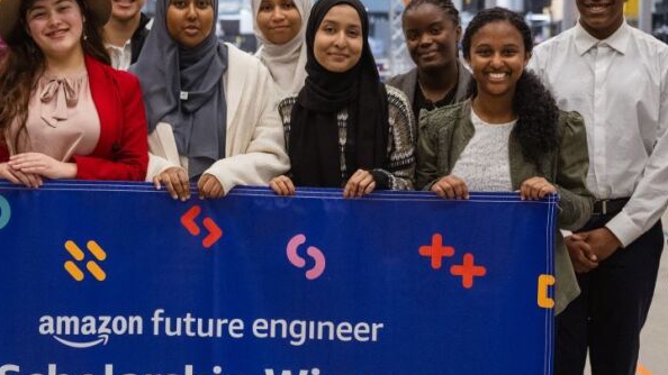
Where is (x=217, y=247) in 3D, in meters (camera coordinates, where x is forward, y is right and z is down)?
(3.56, -0.31, 0.16)

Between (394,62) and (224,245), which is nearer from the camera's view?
(224,245)

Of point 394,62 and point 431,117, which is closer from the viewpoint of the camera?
point 431,117

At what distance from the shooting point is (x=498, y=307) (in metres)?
3.60

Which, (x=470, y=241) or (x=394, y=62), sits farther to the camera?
(x=394, y=62)

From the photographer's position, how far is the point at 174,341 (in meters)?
3.57

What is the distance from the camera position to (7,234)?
352cm

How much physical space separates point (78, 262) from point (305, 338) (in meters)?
0.64

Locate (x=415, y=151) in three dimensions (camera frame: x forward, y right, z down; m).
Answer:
(3.81, 0.23, -0.10)

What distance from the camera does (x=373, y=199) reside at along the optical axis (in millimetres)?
3556

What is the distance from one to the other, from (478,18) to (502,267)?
702 mm

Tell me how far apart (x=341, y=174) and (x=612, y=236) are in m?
0.80

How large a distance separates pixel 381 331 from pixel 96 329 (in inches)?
30.1

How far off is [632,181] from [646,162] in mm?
75

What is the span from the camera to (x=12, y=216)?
351 centimetres

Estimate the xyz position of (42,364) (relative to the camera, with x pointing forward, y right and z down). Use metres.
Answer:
(3.55, -0.78, 0.48)

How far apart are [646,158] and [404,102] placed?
0.75m

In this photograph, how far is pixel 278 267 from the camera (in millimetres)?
3565

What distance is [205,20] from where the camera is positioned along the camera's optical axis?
375 cm

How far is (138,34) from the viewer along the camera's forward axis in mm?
4761

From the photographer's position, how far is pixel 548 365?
360 cm
